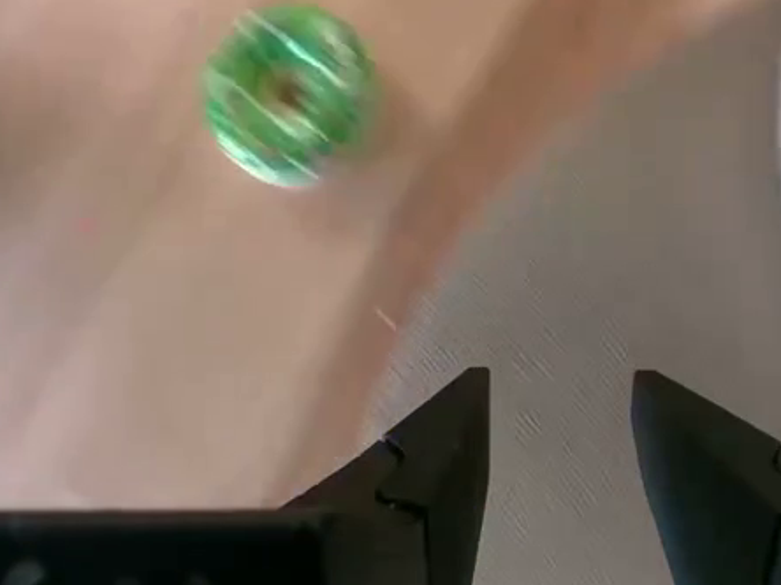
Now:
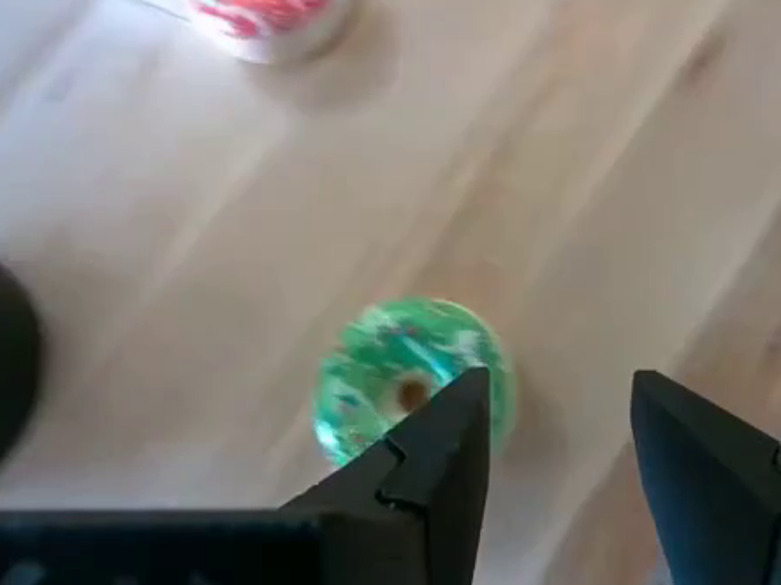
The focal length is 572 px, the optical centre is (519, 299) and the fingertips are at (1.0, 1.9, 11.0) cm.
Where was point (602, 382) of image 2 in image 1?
[440, 64]
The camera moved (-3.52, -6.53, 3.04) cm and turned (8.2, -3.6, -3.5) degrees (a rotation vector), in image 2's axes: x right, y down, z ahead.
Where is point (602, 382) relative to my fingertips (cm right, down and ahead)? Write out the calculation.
In image 1: (440, 64)
Lens distortion: small
Without the rotation = (440, 64) rotated by (-8.2, 3.6, 3.5) degrees = (490, 153)
Shift in y = 153 - 382 = -229 px
Pixels from centre = 153 - 299 = -146 px
Depth = (focal length * move down - pixels from centre * move ahead) / shift = (572 * (-6.53) - (-146) * 3.04) / (-229) = (-3735.16 - (-443.84)) / (-229) = -3291.32 / (-229) = 14.4 cm
Right of the camera = (x - centre x) * depth / focal length = (602 - 519) * 14.4 / 572 = 2.1 cm
Down from the camera = (y - centre y) * depth / focal length = (382 - 299) * 14.4 / 572 = 2.1 cm
Offset = (right, down, depth) - fingertips = (2.1, 2.1, 14.4) - (1.0, 1.9, 11.0) = (1.1, 0.2, 3.4) cm
Between the fingers? no
